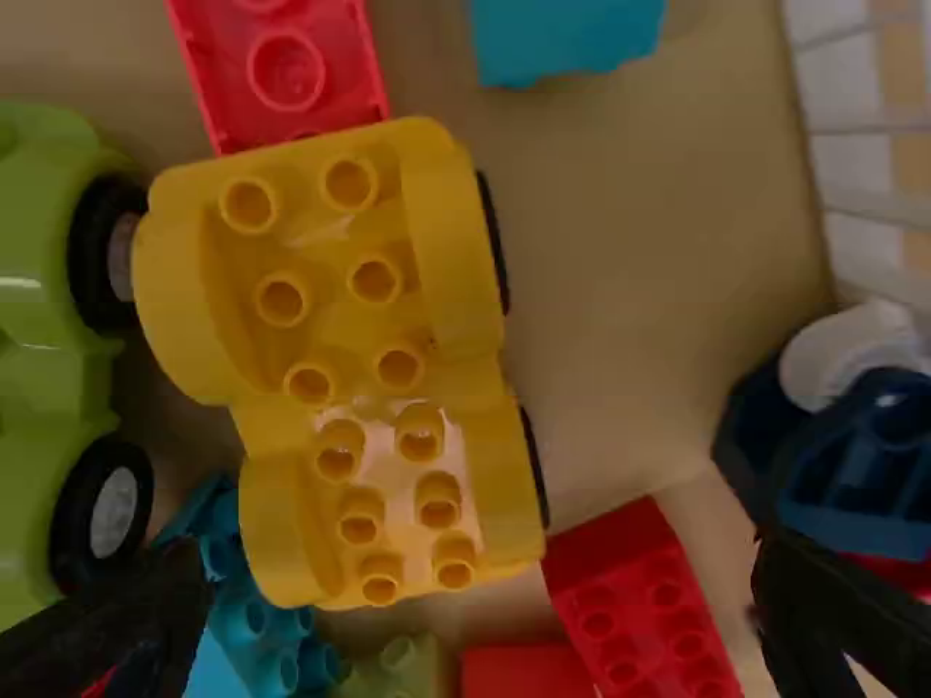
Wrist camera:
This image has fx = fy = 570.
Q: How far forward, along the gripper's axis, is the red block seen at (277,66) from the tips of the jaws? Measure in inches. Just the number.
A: 1.6
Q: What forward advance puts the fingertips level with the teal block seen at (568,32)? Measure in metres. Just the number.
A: 0.041
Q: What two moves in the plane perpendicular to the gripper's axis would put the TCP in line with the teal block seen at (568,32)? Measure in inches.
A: right: 0.6, then up: 3.1
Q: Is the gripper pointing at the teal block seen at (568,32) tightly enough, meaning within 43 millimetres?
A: No
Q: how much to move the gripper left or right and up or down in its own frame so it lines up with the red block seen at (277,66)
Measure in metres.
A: left: 0.036, then up: 0.075
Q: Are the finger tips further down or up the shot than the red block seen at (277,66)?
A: Down
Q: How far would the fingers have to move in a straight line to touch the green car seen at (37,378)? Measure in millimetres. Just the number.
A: 82
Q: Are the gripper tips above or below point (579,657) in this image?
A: Above
